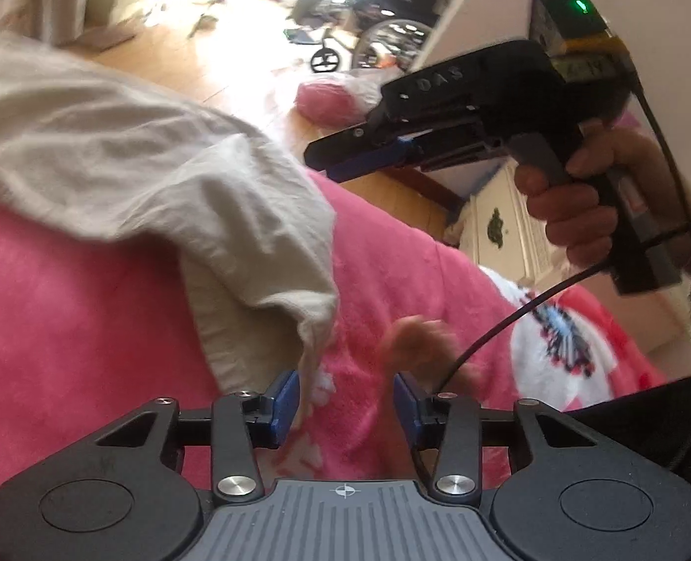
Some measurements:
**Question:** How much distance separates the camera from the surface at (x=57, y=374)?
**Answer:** It's roughly 15.4 centimeters from the lens.

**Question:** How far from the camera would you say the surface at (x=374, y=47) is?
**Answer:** I'd say 146.6 centimeters.

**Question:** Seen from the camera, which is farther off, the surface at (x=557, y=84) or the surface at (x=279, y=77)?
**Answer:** Farther: the surface at (x=279, y=77)

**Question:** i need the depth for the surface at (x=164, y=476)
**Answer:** About 6.0 centimeters from the camera.

